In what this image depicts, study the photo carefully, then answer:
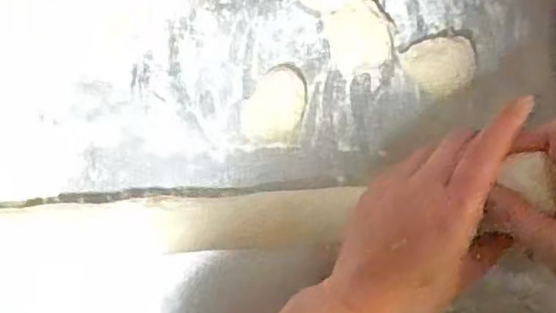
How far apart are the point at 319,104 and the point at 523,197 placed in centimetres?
17.6

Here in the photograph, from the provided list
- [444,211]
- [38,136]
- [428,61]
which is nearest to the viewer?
[444,211]

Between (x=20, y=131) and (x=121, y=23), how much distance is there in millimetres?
113

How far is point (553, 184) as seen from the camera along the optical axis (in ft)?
1.046

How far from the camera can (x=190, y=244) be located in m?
0.444

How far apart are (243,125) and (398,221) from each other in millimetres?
166

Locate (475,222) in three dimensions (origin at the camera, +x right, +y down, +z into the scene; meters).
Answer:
(0.102, 0.034, 0.322)

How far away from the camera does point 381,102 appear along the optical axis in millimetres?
453

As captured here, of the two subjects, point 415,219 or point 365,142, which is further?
point 365,142

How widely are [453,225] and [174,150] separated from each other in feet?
0.750

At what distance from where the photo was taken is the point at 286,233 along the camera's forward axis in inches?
17.13

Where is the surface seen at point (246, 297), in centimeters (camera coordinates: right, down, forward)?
(-2.1, 9.7, 43.9)

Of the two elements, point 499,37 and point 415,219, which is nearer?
point 415,219

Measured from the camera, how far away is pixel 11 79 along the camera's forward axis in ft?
1.597

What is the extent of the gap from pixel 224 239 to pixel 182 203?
42mm

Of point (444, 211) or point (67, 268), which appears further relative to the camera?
point (67, 268)

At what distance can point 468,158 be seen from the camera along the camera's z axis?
0.330 meters

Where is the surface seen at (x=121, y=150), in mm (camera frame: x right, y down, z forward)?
(-117, -5, 476)

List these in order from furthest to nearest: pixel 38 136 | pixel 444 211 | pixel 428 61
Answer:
pixel 38 136 → pixel 428 61 → pixel 444 211

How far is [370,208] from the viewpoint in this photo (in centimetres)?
35.2

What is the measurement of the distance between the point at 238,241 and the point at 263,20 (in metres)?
0.161

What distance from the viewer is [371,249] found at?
33.7 cm

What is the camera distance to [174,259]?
0.450 meters
